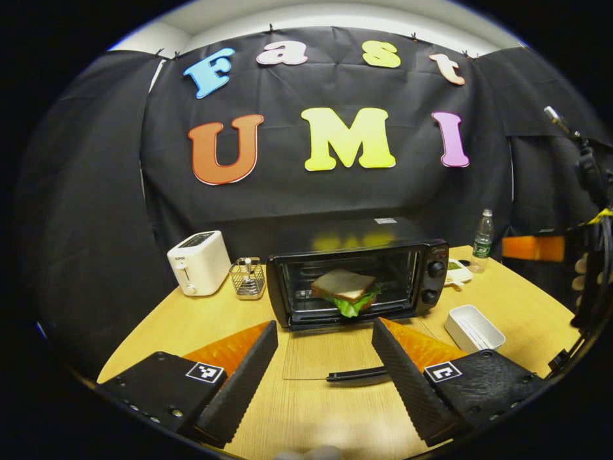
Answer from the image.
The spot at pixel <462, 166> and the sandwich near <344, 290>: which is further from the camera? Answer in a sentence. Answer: Between the spot at pixel <462, 166> and the sandwich near <344, 290>, the object deeper in the scene is the spot at pixel <462, 166>.
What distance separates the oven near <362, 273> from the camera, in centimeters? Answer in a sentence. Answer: The camera is separated from the oven near <362, 273> by 43.9 centimeters.
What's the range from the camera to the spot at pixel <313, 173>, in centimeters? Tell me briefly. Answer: The depth of the spot at pixel <313, 173> is 68.2 centimeters.
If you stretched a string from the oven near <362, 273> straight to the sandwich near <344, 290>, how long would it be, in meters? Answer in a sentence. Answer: The direct distance between the oven near <362, 273> and the sandwich near <344, 290> works out to 0.098 meters.
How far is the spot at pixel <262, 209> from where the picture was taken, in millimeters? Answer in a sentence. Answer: The spot at pixel <262, 209> lies at roughly 703 millimeters from the camera.
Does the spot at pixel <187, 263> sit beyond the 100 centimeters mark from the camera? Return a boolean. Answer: False
